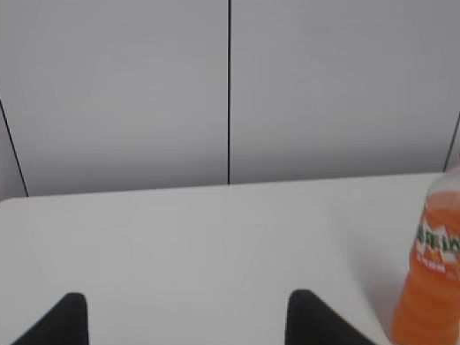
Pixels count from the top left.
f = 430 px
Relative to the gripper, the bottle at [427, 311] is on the right.
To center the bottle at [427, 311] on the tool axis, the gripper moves 234 mm right and 177 mm down.
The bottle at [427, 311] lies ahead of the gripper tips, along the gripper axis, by 252 mm.
